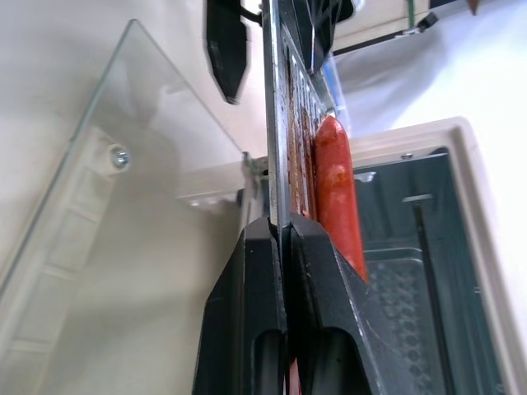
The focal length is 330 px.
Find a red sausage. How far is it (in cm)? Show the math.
Position in the image: (338, 211)
Endpoints: (317, 203), (355, 198)
Size in the image = √((355 − 317)² + (203 − 198)²) = 38 px
Actual size ≈ 1.7 cm
Distance from the camera = focal length × actual size / size in the image = 330 × 1.7 / 38 = 14.8 cm
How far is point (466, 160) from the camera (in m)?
0.204
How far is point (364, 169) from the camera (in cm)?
25.5
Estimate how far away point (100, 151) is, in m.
0.200
